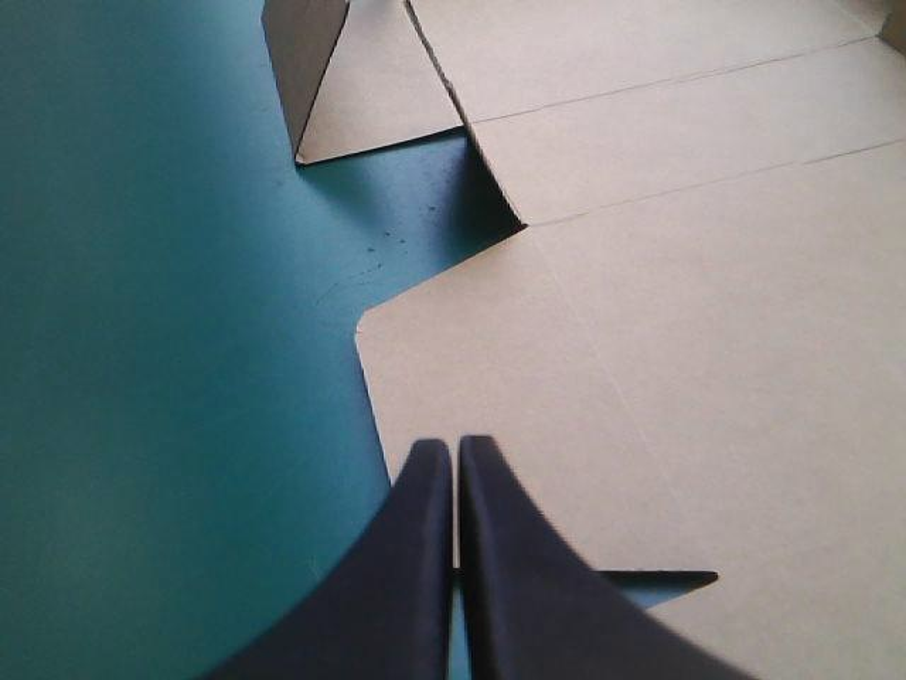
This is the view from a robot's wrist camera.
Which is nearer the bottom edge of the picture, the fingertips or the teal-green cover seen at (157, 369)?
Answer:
the fingertips
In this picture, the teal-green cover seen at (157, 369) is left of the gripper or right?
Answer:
left
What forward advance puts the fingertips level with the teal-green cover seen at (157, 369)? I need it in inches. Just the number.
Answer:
7
